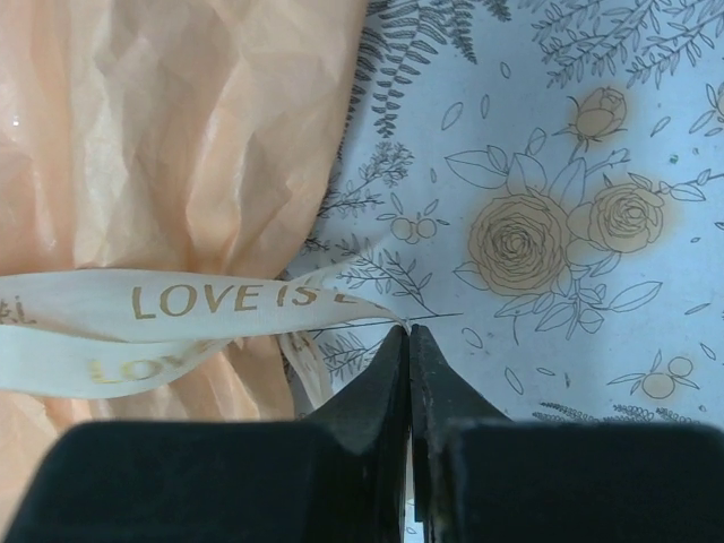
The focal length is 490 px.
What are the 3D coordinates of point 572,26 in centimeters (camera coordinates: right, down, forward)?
(7.8, -9.1, 17.3)

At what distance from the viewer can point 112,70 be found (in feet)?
0.47

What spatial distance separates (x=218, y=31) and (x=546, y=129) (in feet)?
0.39

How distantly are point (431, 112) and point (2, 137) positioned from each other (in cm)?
16.2

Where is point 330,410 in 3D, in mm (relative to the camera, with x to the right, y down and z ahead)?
(-5, 24, 85)

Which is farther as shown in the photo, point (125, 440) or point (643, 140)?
point (643, 140)

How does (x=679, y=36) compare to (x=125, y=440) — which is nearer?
(x=125, y=440)

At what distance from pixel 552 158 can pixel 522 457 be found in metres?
0.17

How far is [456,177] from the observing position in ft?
0.64

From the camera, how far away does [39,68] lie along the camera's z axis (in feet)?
0.60

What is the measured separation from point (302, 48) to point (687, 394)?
18.9 cm

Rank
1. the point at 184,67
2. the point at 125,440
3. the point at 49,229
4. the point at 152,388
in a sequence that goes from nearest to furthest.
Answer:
the point at 125,440 < the point at 184,67 < the point at 152,388 < the point at 49,229

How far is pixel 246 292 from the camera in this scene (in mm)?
151

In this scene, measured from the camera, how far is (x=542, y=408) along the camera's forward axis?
0.640 ft

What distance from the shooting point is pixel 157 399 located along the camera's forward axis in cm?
18.9

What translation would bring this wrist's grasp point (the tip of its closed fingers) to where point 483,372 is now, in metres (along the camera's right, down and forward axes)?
(0.036, 0.023, 0.053)

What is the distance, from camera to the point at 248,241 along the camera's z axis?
0.612ft

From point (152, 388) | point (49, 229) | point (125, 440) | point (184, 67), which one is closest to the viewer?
point (125, 440)

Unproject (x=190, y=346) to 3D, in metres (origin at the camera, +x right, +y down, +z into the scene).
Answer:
(-0.058, 0.026, 0.175)

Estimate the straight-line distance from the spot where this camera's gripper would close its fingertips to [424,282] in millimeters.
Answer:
60

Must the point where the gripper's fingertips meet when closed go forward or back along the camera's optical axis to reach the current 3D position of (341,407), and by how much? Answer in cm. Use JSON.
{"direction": "back", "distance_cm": 6.2}

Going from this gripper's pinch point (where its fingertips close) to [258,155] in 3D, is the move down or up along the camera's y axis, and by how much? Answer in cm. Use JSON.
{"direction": "up", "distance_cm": 6.0}

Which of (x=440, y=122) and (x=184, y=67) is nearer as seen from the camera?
(x=184, y=67)

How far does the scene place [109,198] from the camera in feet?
0.51

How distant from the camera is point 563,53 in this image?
0.18 meters

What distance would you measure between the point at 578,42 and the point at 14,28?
19.9cm

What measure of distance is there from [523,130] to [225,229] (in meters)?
0.12
